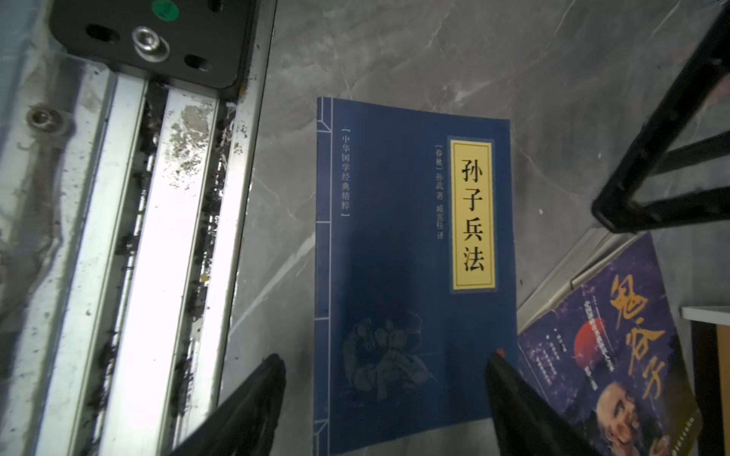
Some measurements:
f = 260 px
Which is closer: the yellow label near [473, 215], the purple portrait book near [616, 355]?
[1] the purple portrait book [2] the yellow label
[2]

Report the longest visible dimension of the yellow label near [473, 215].
[1] 42 millimetres [2] 137 millimetres [3] 92 millimetres [4] 62 millimetres
[3]

